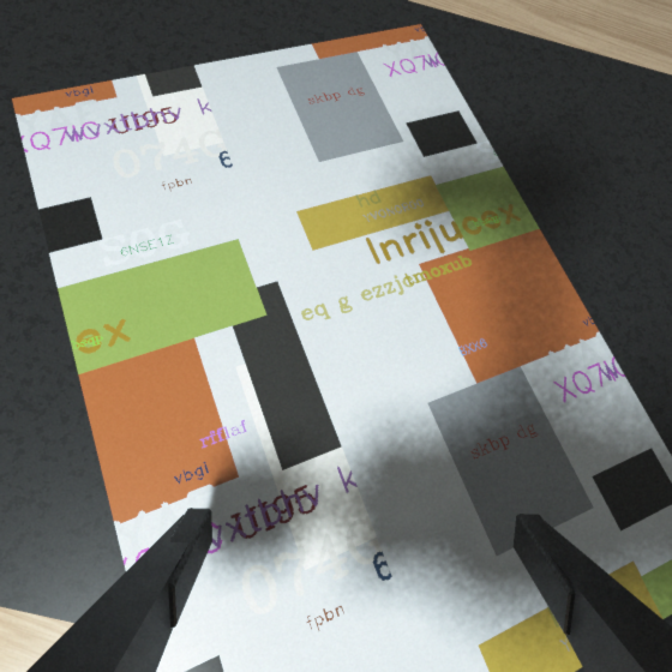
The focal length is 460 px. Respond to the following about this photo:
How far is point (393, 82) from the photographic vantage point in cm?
24.0

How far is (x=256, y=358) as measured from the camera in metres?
0.183

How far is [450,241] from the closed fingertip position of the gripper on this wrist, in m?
0.130

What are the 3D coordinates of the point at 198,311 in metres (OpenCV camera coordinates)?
(-0.056, -0.010, 0.187)

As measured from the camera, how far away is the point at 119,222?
0.195m

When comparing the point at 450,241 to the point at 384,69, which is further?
the point at 384,69

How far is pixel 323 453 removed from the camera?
0.175 meters

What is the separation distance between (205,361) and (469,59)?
0.708 feet

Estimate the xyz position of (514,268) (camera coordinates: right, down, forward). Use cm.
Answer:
(8.2, -3.1, 21.2)

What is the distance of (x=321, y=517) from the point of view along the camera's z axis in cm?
16.7

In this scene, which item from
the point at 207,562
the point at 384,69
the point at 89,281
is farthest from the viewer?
the point at 384,69

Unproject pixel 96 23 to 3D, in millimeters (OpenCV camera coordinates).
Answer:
(-119, -155, 229)

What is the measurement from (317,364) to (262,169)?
96mm

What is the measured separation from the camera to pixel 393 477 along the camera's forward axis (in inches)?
6.88

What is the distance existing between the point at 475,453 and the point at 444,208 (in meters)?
0.112

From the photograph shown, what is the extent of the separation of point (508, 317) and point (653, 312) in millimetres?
72

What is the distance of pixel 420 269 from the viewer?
0.206 metres

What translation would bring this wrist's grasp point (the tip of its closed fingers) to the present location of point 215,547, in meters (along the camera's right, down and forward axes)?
(-0.051, 0.011, 0.011)

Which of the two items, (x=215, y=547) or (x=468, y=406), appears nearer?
(x=215, y=547)

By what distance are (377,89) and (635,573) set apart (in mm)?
243

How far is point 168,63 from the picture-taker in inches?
8.92

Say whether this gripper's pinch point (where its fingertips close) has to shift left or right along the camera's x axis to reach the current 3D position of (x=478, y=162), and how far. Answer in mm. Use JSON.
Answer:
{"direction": "right", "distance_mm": 62}

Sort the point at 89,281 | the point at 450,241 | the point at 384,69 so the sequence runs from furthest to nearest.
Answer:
the point at 384,69
the point at 450,241
the point at 89,281

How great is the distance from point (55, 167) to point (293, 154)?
0.340ft

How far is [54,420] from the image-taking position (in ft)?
0.548

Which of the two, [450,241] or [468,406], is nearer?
[468,406]
